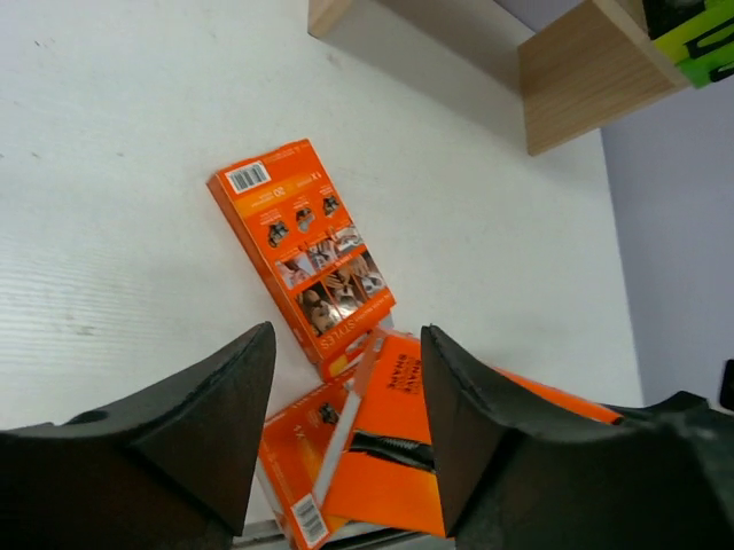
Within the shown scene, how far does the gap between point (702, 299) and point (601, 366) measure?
230mm

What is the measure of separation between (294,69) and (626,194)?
72.0 centimetres

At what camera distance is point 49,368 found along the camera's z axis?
0.914 feet

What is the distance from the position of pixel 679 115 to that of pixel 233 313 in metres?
0.872

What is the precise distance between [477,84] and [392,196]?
0.887ft

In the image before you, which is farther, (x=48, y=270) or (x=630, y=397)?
(x=630, y=397)

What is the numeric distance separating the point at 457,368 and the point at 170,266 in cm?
28.7

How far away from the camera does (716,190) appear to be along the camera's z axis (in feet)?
2.450

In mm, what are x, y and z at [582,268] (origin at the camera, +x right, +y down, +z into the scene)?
(345, -18, 712)

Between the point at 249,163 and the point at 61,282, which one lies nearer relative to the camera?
the point at 61,282

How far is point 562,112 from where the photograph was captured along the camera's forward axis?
0.647 metres

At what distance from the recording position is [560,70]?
0.658m

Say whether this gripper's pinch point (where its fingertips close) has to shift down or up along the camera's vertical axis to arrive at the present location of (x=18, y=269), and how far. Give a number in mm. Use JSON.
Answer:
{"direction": "up", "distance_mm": 24}

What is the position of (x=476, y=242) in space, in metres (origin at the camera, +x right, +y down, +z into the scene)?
(0.139, -0.047, 0.562)

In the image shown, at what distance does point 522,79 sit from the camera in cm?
71.2

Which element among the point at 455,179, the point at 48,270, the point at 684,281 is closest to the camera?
the point at 48,270

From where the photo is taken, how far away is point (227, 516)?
94mm

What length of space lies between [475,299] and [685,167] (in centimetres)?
54.9

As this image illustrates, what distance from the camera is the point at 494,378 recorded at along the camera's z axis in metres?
0.097

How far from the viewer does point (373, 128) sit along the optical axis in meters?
0.491

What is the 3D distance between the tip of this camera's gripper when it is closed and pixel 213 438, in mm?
70

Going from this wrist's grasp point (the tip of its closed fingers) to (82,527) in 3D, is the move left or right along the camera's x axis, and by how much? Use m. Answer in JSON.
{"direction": "left", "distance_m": 0.028}

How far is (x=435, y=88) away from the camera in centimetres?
57.3

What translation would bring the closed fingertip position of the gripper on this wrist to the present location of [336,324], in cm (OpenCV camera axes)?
(-1.9, 2.1, 23.4)

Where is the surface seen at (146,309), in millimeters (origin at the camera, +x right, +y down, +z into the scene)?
(-155, 21, 319)

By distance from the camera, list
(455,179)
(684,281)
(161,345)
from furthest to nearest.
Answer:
1. (684,281)
2. (455,179)
3. (161,345)
